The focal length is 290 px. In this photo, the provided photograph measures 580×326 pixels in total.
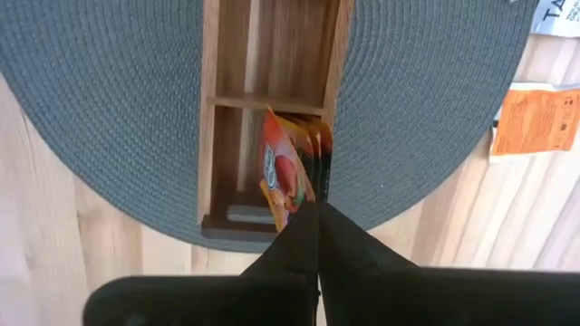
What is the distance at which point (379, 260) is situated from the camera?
6.3cm

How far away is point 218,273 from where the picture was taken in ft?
0.891

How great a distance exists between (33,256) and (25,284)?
0.107 feet

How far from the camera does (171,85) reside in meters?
0.208

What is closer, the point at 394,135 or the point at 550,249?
the point at 394,135

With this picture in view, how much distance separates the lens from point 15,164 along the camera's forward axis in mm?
219

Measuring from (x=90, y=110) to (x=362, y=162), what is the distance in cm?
21.1

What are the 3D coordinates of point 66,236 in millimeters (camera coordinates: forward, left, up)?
(244, 186, -60)

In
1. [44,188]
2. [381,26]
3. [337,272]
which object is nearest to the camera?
[337,272]

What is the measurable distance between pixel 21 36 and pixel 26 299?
22.6cm

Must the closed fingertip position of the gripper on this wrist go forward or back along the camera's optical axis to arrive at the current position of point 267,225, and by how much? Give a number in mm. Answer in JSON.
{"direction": "forward", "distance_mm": 84}

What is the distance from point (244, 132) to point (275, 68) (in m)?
0.052

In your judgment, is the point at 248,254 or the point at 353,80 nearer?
the point at 353,80

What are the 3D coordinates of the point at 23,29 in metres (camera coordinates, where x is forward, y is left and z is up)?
(0.188, 0.171, 0.088)

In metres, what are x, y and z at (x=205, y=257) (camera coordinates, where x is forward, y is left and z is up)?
(0.263, 0.074, -0.083)

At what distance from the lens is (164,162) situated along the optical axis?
0.747 ft

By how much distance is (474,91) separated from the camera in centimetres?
22.8

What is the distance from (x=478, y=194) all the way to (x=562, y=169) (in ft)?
0.262

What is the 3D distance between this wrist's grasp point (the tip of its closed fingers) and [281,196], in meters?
0.050

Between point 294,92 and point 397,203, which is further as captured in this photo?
point 397,203

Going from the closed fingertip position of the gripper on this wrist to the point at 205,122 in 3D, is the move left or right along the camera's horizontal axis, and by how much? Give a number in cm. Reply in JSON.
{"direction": "left", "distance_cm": 5.9}

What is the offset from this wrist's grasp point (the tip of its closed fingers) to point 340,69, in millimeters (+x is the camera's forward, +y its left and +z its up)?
(60, -20, 74)

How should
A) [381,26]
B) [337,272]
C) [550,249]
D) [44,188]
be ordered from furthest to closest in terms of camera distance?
[550,249], [44,188], [381,26], [337,272]

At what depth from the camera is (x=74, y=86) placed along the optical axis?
203 mm

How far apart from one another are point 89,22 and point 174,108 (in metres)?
0.074

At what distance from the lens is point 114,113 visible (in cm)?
21.2

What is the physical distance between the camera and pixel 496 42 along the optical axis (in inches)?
8.50
